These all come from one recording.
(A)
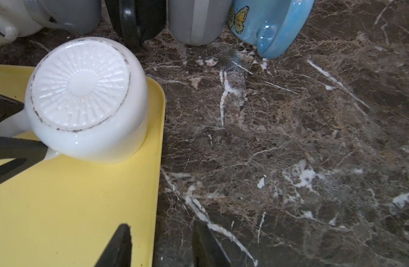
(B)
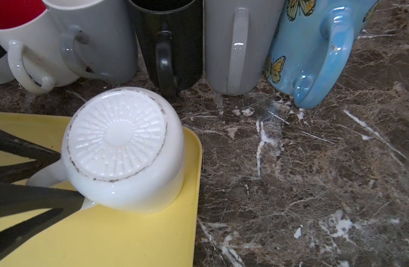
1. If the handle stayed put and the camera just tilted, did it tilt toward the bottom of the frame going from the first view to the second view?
No
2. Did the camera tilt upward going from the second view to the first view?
No
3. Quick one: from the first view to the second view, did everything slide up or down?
Down
